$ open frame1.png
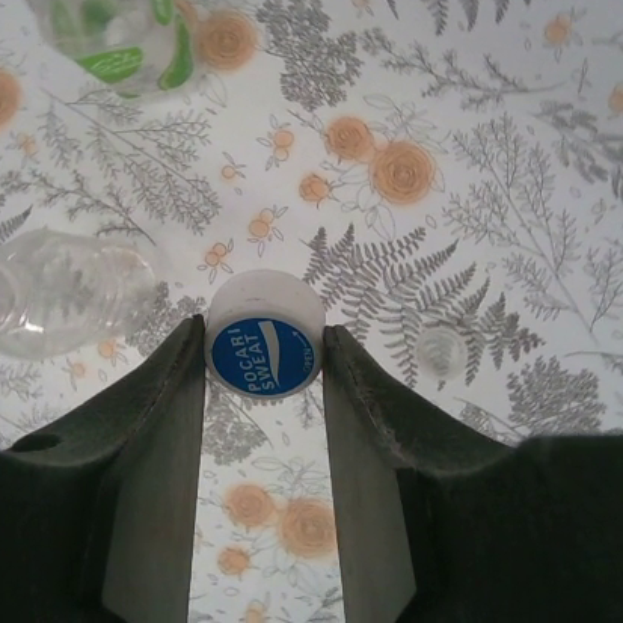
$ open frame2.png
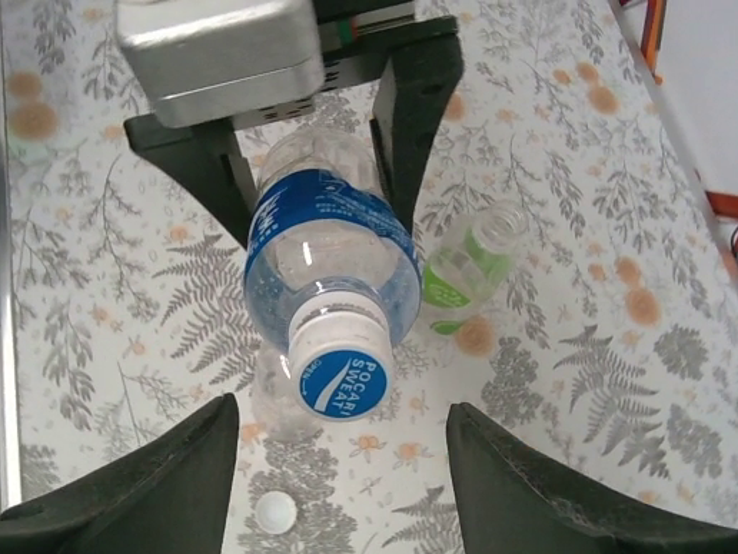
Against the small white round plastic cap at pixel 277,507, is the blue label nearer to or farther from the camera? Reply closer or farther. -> closer
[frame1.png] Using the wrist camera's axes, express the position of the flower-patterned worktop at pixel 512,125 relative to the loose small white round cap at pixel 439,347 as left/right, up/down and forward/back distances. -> 4.5 centimeters to the right, then 14.0 centimeters up, then 0.3 centimeters back
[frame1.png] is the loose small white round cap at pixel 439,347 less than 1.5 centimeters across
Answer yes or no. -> no
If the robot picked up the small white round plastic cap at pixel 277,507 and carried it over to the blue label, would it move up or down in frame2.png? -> up
